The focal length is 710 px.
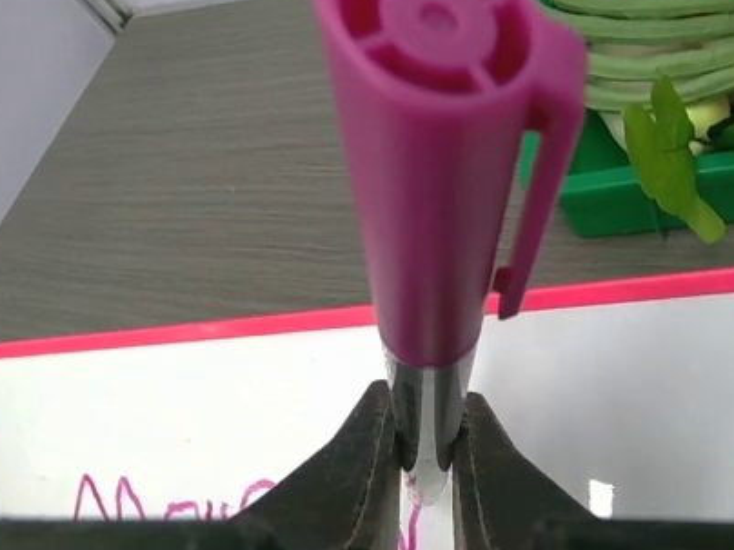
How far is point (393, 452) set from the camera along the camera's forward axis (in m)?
0.108

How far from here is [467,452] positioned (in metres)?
0.102

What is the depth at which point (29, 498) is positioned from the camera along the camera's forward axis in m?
0.275

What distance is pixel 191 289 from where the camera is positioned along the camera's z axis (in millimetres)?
533

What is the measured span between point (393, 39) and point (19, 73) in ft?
2.766

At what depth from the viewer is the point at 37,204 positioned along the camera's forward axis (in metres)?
0.702

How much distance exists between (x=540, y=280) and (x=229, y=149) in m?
0.314

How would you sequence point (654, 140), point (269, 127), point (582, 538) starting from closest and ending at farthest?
point (582, 538) → point (654, 140) → point (269, 127)

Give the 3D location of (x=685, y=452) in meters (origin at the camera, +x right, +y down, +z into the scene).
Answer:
(0.077, 0.043, 0.163)

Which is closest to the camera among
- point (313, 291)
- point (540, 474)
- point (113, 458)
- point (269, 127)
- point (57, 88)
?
point (540, 474)

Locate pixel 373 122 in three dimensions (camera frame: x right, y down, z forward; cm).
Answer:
(0.0, -0.9, 4.4)

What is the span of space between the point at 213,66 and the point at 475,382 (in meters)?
0.573

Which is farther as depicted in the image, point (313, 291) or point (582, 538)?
point (313, 291)

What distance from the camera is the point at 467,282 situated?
0.200ft

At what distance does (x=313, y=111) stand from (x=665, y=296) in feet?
1.484

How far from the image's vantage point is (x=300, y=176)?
0.543 metres

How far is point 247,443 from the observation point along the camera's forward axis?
0.225 m

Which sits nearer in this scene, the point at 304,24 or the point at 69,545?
the point at 69,545

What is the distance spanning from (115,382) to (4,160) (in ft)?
2.011

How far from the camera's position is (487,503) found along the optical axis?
3.26 inches

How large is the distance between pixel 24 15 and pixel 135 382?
678 millimetres

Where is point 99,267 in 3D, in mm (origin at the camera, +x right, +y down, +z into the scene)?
(-216, -5, 602)

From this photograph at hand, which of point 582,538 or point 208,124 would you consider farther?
point 208,124
